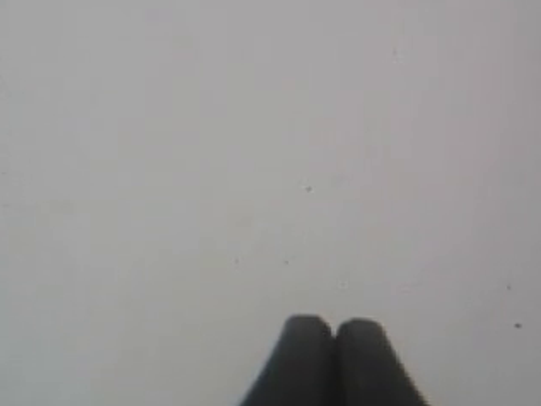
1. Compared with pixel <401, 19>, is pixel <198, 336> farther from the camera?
nope
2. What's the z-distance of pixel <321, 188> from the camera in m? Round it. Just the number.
0.43
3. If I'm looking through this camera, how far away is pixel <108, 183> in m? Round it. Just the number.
0.41
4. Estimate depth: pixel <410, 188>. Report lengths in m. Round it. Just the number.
0.44
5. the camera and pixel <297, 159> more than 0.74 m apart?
nope
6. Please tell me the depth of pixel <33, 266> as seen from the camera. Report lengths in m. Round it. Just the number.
0.40
